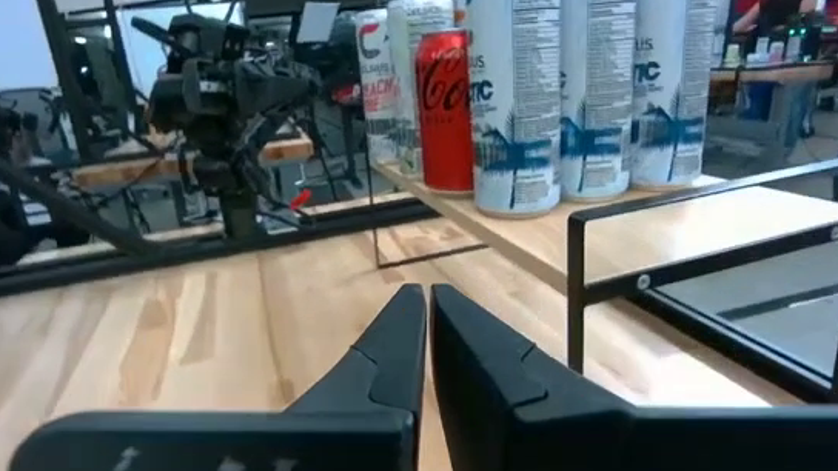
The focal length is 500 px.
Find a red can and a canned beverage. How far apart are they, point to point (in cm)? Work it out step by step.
Red can: at (442, 50), depth ≈ 34.6 cm
Canned beverage: at (422, 11), depth ≈ 40.9 cm
Gap across the image ≈ 5.4 cm
Depth gap = 40.9 − 34.6 = 6.3 cm
Total distance = √(gap across the image² + depth gap²) = √(5.4² + 6.3²) = 8.3 cm
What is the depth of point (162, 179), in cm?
201.0
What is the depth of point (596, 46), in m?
0.304
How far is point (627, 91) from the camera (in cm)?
31.5
